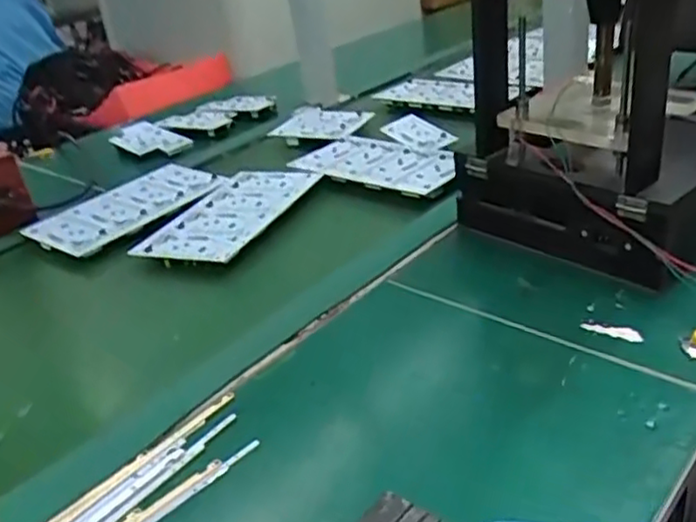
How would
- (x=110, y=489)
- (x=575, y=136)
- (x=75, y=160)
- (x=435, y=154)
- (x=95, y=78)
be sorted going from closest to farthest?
(x=110, y=489) → (x=575, y=136) → (x=435, y=154) → (x=75, y=160) → (x=95, y=78)

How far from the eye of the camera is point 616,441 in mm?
464

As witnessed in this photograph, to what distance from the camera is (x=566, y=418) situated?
0.486m

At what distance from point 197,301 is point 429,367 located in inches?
10.77

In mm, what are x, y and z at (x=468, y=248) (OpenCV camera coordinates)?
(119, -12, 680)

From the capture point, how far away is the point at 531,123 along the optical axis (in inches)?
23.84

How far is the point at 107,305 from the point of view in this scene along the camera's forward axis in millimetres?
717

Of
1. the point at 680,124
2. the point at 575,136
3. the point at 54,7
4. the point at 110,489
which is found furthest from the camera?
the point at 54,7

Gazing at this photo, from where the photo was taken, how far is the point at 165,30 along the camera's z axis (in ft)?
5.583

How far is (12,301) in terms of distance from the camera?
73.3 centimetres

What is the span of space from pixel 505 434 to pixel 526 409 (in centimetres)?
2.4

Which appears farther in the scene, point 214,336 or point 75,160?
point 75,160

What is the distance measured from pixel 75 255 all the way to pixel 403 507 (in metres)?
0.484

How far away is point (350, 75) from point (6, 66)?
882mm

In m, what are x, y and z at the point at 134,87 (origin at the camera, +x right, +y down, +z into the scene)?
(-0.452, -0.367, 1.485)

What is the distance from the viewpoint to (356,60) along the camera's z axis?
1727mm

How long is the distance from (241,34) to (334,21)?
8.57 inches

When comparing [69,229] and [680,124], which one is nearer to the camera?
[680,124]

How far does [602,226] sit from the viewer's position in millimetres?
592

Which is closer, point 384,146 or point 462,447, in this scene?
point 462,447

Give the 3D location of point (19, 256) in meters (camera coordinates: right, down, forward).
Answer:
(-0.353, -0.005, 0.761)

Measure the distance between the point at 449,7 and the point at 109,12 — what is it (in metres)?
0.835

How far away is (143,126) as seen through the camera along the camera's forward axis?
1.026 m
